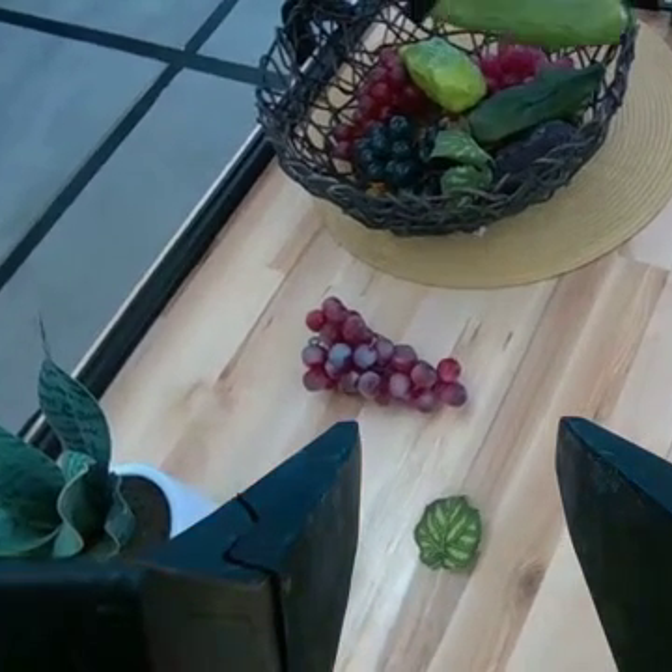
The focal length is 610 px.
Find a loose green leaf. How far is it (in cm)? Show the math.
Position in the image: (448, 532)
Edge pixels: (448, 497), (448, 570)
Apparent size = 570 - 497 = 73 px
Physical size: about 4.8 cm
Distance = focal length * physical size / apparent size = 610 * 4.8 / 73 = 40.1 cm
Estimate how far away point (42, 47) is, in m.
2.347
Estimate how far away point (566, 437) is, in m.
0.101
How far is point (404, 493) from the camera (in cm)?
44.7
